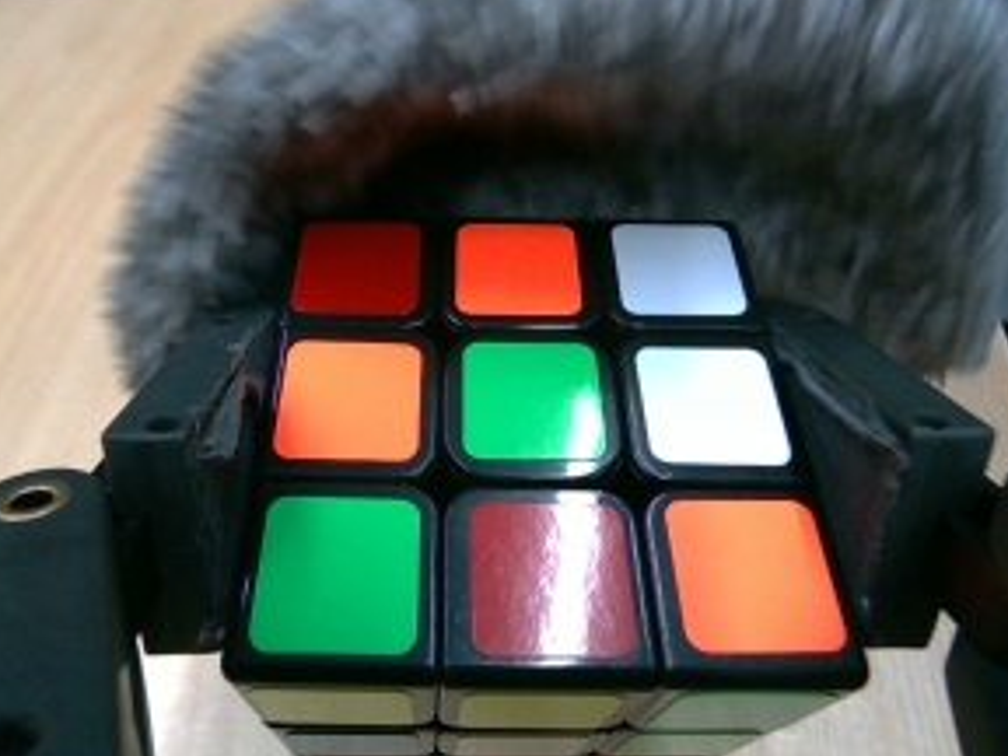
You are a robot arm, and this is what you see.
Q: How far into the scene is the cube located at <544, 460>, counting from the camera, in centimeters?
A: about 8 cm
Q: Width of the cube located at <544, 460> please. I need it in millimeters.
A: about 19 mm
